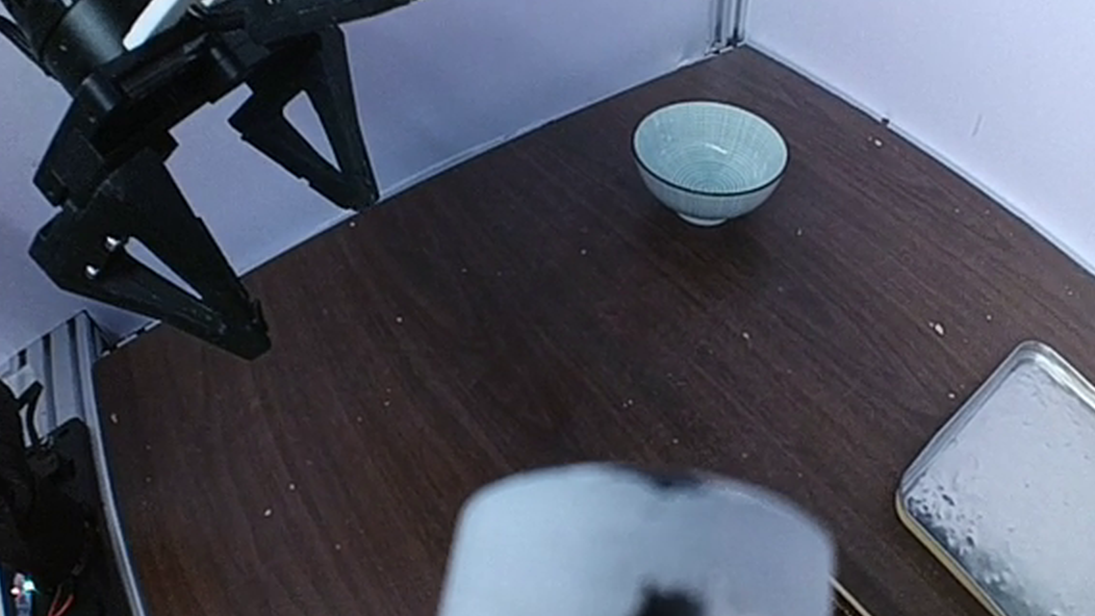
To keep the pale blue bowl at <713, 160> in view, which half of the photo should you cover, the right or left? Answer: Left.
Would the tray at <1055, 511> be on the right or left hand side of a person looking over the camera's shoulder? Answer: Right.
